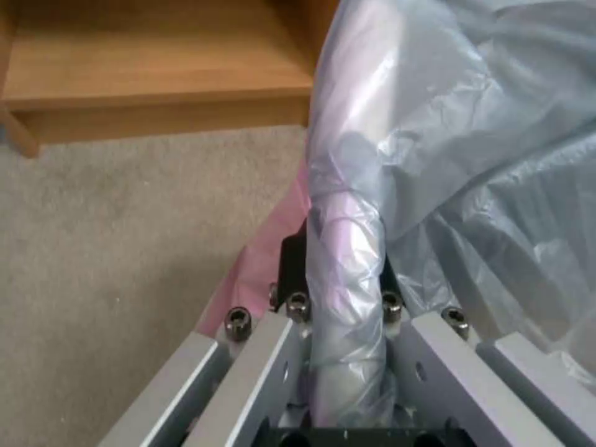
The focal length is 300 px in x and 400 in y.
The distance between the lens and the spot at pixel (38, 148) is 37.6 cm.
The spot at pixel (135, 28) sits 40.1 cm from the camera.
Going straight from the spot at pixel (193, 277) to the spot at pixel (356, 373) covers 30.2 cm.
